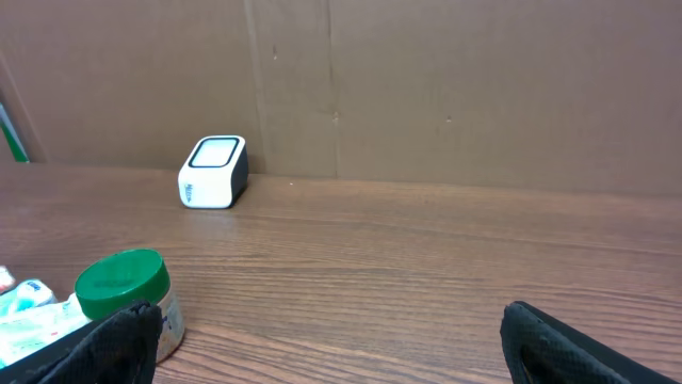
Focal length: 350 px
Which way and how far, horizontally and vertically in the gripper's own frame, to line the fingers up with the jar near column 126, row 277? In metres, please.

0.173 m to the left, 0.109 m down

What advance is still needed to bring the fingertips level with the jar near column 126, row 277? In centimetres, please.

15.1 cm

